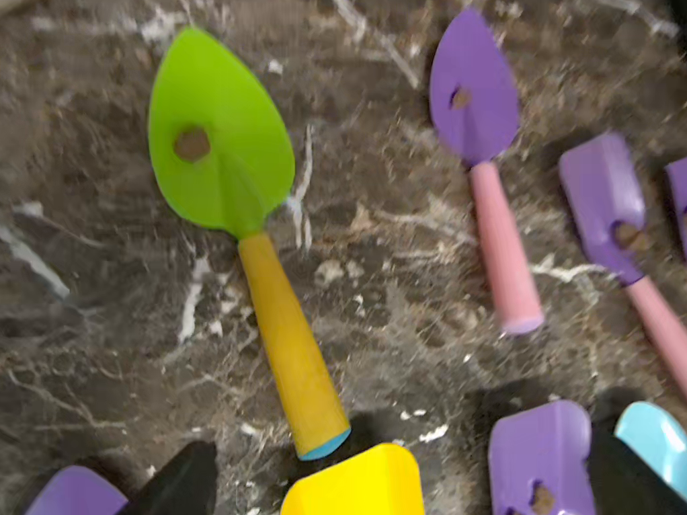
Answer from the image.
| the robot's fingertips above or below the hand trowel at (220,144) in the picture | below |
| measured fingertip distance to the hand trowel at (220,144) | 8 in |
